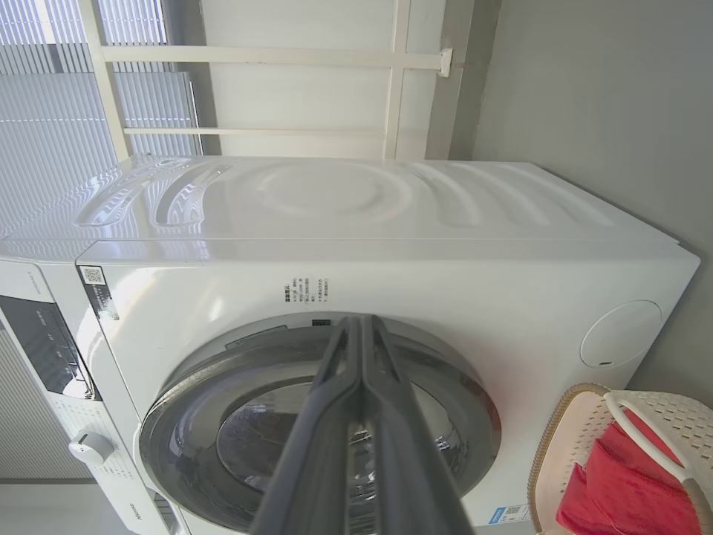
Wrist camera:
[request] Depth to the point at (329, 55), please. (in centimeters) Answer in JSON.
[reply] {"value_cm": 93.1}
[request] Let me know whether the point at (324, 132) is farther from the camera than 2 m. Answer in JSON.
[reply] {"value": false}
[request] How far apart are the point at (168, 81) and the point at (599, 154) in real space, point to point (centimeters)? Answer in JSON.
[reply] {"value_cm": 101.1}
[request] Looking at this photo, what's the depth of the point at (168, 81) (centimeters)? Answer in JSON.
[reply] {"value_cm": 93.4}
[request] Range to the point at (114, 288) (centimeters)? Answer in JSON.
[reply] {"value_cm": 32.7}
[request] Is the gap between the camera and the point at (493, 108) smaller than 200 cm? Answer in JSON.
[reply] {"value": true}
